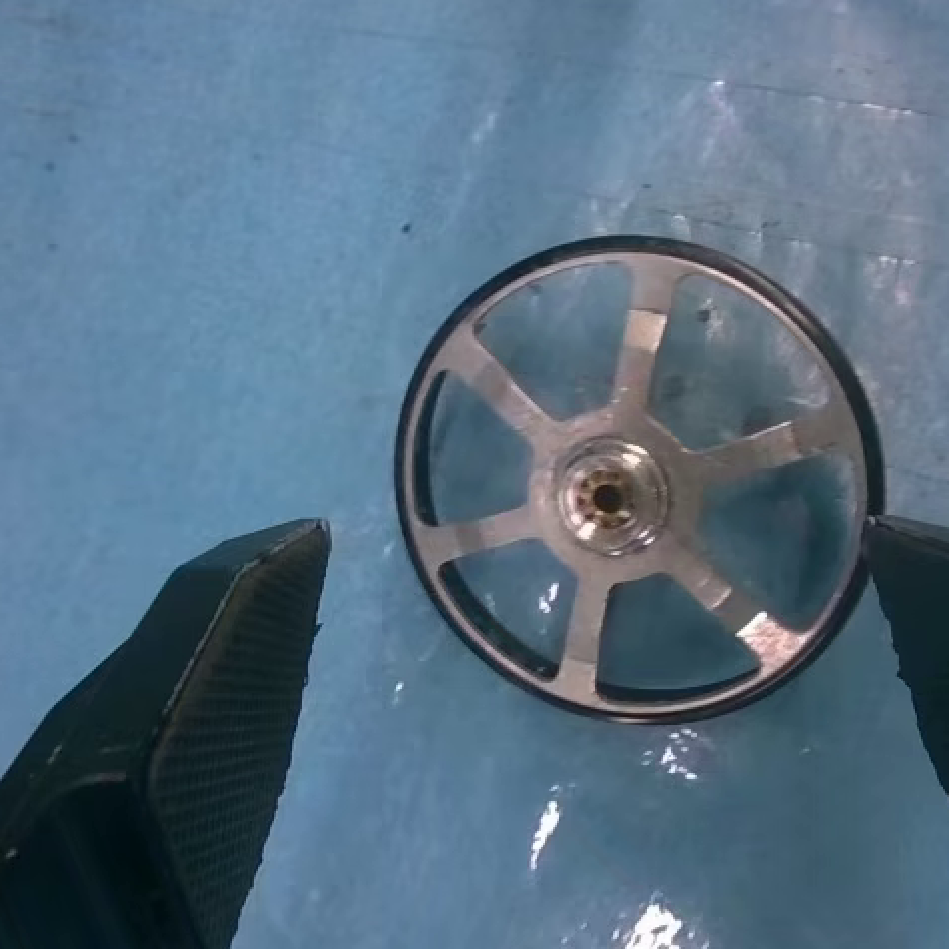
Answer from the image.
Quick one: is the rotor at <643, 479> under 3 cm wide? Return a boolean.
False

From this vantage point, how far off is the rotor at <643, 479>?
That's 12.9 cm.

